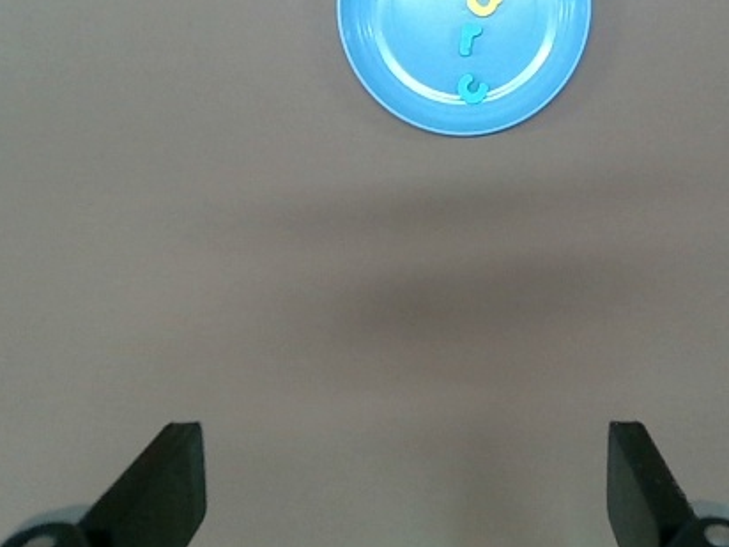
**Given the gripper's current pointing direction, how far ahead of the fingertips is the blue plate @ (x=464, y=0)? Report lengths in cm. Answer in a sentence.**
Along the gripper's pointing direction, the blue plate @ (x=464, y=0) lies ahead of the fingertips by 40.5 cm.

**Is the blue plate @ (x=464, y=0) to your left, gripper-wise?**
No

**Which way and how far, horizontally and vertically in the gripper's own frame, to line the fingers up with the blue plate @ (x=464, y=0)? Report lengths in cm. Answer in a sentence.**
To line the gripper up with the blue plate @ (x=464, y=0) in its own frame, it should move 2.0 cm right and 17.0 cm up.

